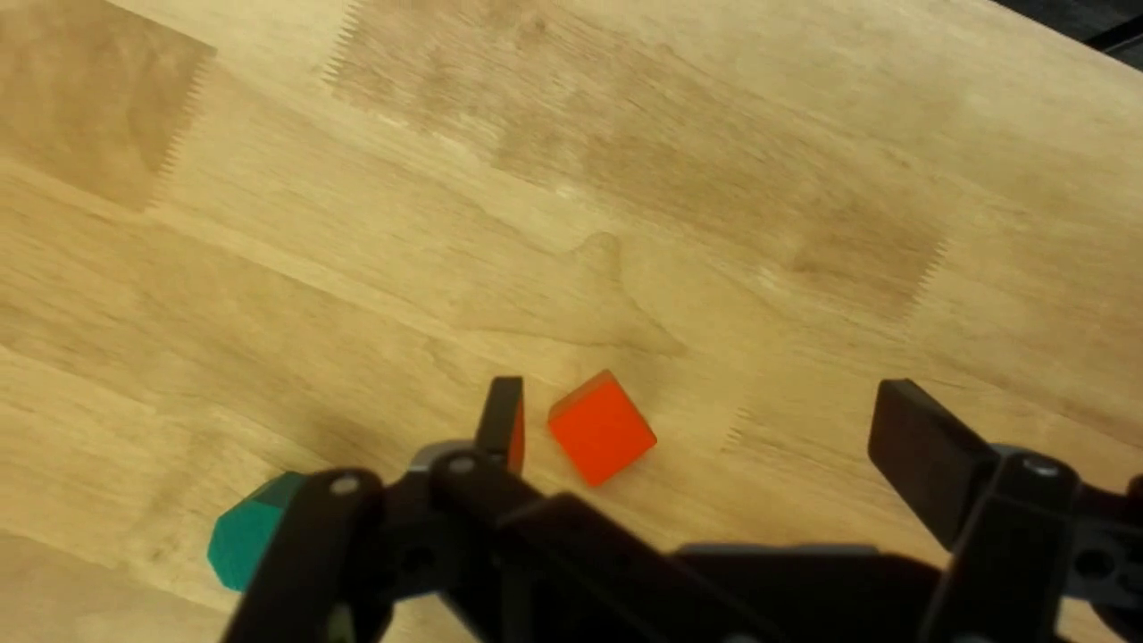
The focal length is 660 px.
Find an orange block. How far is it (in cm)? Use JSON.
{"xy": [601, 430], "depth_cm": 26.1}
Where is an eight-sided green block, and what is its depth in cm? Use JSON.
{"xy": [244, 525], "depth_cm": 25.2}
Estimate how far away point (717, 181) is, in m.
0.281
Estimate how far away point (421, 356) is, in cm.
28.6
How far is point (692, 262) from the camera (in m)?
0.285
